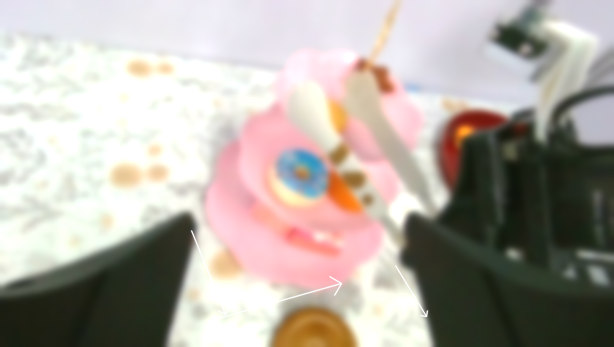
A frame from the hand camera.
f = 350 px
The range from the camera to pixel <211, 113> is 56.7 cm.
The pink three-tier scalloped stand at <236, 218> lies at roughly 47.6 cm from the camera.
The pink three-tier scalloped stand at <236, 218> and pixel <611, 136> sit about 80.4 cm from each other.
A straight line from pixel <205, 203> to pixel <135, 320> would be 39.9 cm long.
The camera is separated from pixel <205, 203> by 48.4 cm.
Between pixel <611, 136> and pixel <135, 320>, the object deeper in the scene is pixel <611, 136>.
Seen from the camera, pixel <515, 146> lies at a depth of 17.9 cm.
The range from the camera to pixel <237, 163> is 51.2 cm.
